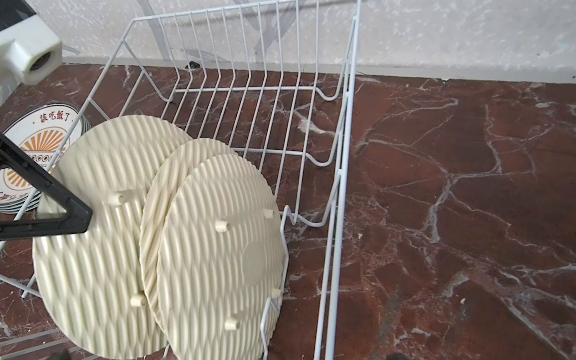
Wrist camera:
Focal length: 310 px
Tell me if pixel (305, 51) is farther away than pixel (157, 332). yes
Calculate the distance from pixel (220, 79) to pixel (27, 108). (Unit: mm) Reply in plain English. My estimate is 429 mm.
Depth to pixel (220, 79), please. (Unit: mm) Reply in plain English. I'd say 533 mm.
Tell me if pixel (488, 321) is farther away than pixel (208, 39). no
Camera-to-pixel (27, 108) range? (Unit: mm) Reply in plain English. I'd say 563 mm.
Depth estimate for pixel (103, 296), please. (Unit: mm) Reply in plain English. Looks like 184 mm.
